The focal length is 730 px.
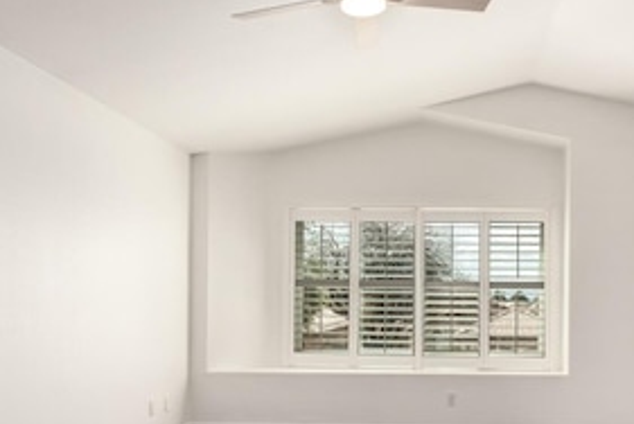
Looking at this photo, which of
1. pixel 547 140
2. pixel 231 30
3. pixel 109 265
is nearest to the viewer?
pixel 231 30

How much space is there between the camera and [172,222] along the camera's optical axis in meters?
6.08

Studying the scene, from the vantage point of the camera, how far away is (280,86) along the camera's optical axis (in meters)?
5.09

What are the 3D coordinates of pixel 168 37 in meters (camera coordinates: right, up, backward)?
(-0.74, 0.89, -4.09)

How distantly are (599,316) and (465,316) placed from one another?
123 cm

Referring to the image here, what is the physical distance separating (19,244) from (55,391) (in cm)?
87

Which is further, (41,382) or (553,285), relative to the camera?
(553,285)

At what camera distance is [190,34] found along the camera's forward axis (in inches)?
161

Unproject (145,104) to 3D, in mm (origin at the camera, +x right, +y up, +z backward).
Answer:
(-1076, 673, -5105)

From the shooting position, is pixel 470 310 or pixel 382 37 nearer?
pixel 382 37

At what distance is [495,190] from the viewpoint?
6.41m

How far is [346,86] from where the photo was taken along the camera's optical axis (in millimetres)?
5317

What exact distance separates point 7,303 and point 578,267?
4.00 meters

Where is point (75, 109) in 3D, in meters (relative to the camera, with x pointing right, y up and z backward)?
(-1.39, 0.58, -4.70)

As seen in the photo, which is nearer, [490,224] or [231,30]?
[231,30]

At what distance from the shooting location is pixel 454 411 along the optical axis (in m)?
5.77

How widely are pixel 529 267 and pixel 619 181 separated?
44.8 inches

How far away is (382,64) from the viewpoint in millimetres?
4965

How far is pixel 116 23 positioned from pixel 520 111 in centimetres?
334

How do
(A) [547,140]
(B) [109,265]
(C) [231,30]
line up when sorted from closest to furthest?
(C) [231,30] → (B) [109,265] → (A) [547,140]

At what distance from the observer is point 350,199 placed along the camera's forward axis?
21.8 ft

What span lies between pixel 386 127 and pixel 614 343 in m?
2.71

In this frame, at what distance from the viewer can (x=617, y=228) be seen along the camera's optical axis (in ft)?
18.4
